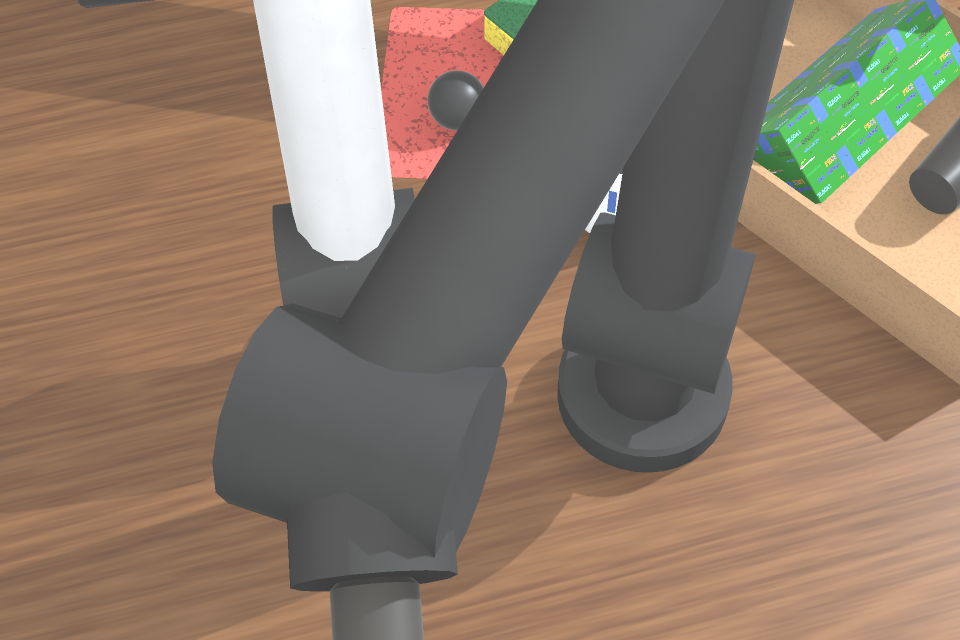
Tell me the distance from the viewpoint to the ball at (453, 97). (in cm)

122.2 centimeters

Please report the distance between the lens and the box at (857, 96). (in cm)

116.5 centimeters

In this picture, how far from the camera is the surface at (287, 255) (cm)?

98.6 centimeters

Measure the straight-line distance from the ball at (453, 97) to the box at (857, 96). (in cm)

33.9 centimeters

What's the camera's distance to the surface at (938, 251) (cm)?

118.5 centimeters

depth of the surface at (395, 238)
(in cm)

67.7 centimeters

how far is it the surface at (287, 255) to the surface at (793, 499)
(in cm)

42.3 centimeters

